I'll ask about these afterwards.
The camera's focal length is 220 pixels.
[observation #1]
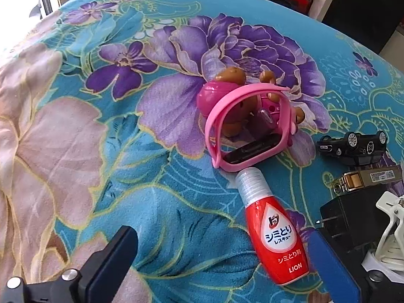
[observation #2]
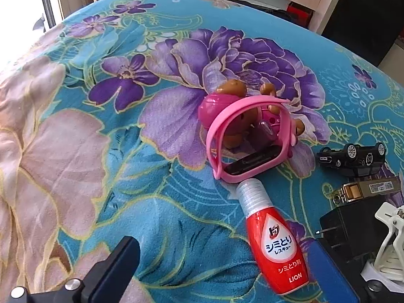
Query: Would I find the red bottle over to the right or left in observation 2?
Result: right
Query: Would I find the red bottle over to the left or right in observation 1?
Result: right
